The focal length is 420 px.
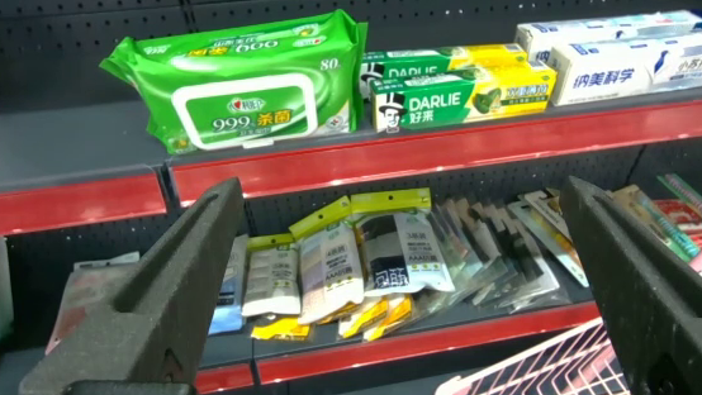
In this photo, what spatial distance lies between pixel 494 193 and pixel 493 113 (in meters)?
0.62

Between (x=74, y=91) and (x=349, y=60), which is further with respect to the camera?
(x=74, y=91)

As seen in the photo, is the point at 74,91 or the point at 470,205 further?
the point at 470,205

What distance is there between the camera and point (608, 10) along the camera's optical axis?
0.69 metres

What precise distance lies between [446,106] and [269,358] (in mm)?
573

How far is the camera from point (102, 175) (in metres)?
0.41

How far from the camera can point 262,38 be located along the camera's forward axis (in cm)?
37.2

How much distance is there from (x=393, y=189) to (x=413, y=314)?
10.87 inches

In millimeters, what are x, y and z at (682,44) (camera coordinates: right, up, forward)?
(378, 174, 455)

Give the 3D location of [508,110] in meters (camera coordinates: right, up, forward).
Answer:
(0.174, 0.095, 0.447)

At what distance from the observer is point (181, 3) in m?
0.58

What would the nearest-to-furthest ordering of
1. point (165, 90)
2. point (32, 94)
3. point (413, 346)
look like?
1. point (165, 90)
2. point (32, 94)
3. point (413, 346)

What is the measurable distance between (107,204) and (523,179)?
2.950 feet

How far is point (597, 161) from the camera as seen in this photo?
3.271 ft

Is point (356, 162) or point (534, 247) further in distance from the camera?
point (534, 247)

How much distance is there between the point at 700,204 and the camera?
1.02m

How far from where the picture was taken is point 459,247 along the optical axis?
914mm

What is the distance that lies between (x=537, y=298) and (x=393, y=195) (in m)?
0.42

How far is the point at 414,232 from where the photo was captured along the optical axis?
0.85m

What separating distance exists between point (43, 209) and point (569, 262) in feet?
3.39

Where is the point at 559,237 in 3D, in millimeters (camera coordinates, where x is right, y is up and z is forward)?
(531, -101, 1024)

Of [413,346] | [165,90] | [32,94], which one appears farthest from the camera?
[413,346]

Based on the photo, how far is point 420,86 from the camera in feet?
1.34
